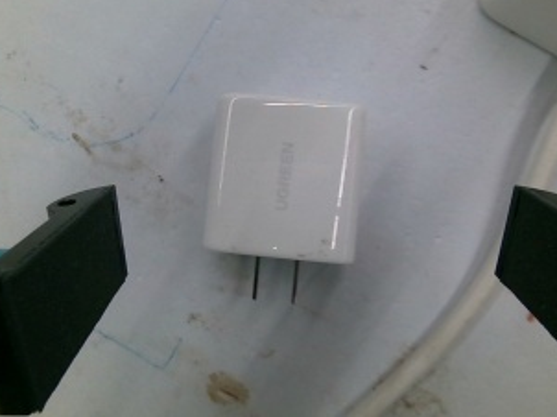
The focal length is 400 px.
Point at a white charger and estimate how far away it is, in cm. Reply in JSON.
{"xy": [286, 150], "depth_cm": 12.2}
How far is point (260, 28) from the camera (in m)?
0.150
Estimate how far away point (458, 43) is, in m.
0.147
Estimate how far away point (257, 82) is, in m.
0.149
